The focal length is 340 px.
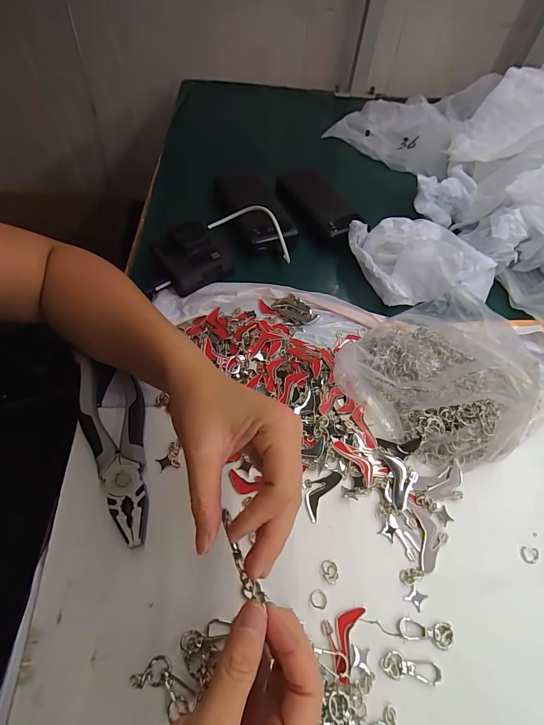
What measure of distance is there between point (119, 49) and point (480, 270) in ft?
3.016

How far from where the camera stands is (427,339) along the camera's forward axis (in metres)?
0.349

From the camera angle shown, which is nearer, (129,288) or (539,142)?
(129,288)

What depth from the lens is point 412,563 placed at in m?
0.266

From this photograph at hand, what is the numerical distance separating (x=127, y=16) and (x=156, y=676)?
3.488 ft

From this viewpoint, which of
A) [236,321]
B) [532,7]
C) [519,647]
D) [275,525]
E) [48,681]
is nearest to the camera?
[275,525]

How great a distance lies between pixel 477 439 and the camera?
0.981ft

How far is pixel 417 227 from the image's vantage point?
456mm

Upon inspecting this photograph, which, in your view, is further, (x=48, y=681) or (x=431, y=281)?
(x=431, y=281)

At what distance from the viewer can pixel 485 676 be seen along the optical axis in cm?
23.0

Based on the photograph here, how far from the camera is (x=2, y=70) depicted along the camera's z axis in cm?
87.0

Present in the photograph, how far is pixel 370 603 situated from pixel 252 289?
32.7 cm

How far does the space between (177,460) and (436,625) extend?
24.1 cm

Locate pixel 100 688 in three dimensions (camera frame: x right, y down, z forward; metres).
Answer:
(-0.115, 0.219, 0.218)

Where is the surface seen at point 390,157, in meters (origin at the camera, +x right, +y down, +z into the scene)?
(0.207, -0.355, 0.600)

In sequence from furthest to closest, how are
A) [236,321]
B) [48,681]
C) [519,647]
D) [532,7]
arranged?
[532,7]
[236,321]
[519,647]
[48,681]

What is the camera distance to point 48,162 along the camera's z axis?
40.39 inches

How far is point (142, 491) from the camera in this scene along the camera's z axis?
0.888ft

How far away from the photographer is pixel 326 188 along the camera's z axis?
18.79 inches

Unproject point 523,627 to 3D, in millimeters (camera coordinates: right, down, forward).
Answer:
(192, 203, 248)

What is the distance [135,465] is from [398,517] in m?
0.226

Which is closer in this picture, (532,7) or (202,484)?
(202,484)

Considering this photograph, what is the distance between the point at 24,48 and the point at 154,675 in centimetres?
121.2
